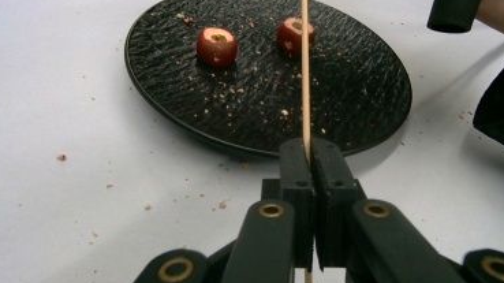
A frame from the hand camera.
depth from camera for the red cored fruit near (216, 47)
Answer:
From the lens, the red cored fruit near (216, 47) is about 21 centimetres away.
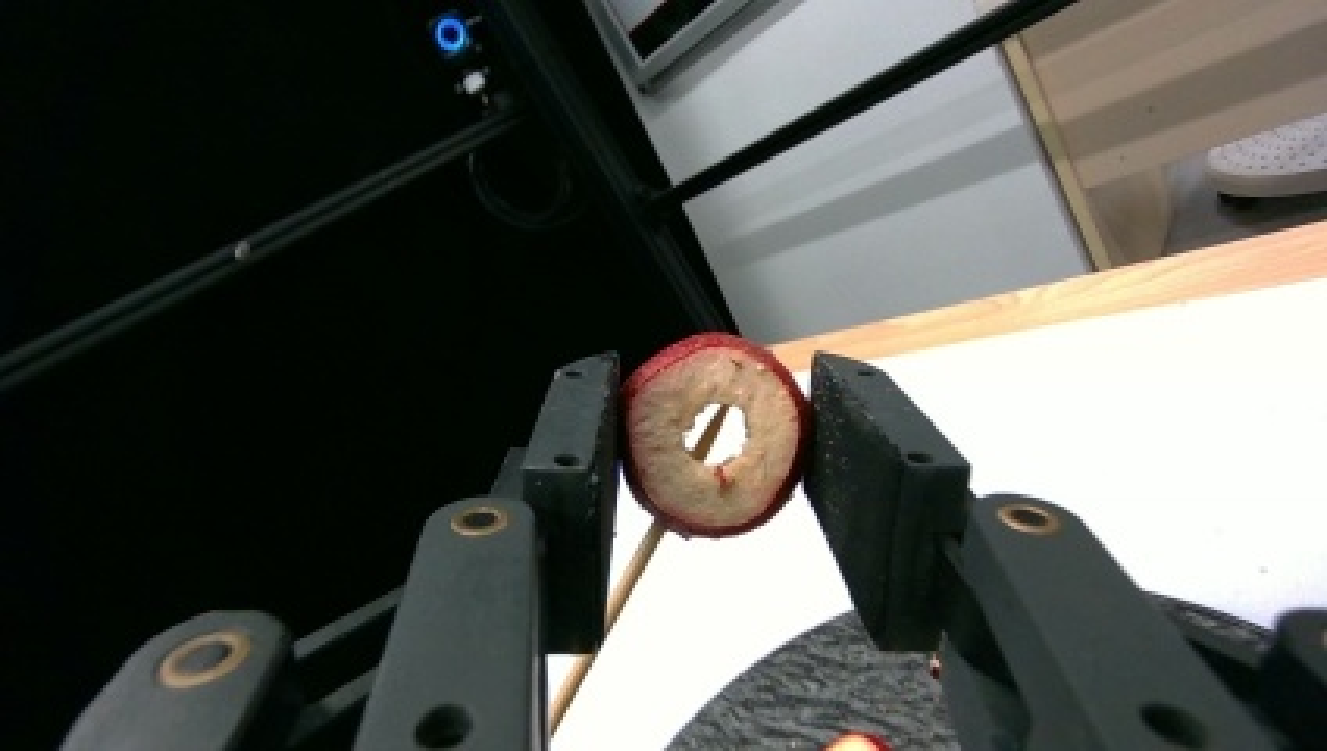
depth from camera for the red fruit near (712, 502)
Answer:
From the lens, the red fruit near (712, 502) is about 10 centimetres away.
